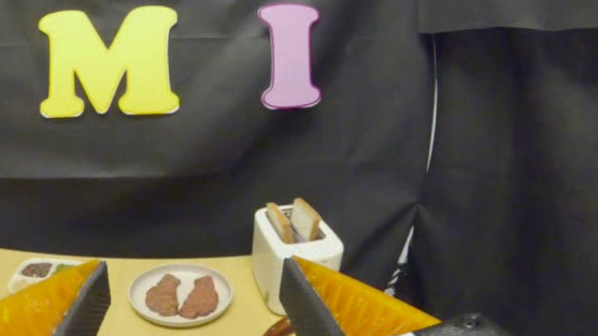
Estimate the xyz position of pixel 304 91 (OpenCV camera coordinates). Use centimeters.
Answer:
(2.1, -22.2, 88.9)

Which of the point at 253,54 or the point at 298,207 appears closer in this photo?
the point at 298,207

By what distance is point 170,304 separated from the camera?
0.56 metres

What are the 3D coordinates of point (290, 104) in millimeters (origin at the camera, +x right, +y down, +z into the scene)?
(-17, -183, 883)

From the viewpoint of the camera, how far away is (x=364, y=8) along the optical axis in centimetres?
89.9

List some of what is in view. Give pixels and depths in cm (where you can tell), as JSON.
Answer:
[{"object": "toaster", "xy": [295, 252]}, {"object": "plate", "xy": [181, 296], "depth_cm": 59.6}]

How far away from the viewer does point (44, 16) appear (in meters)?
0.59

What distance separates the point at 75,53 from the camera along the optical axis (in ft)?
2.14

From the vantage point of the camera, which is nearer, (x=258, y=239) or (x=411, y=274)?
(x=258, y=239)

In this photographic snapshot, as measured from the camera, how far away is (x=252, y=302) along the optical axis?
0.62 meters

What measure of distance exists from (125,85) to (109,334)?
0.64m

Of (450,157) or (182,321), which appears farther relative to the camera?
(450,157)

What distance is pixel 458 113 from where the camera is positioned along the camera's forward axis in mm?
931

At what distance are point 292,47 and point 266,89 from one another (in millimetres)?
145

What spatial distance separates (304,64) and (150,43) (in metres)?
0.40

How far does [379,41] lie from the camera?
0.93 meters

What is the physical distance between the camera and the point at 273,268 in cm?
56.9

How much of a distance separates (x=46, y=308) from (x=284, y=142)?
0.83 metres
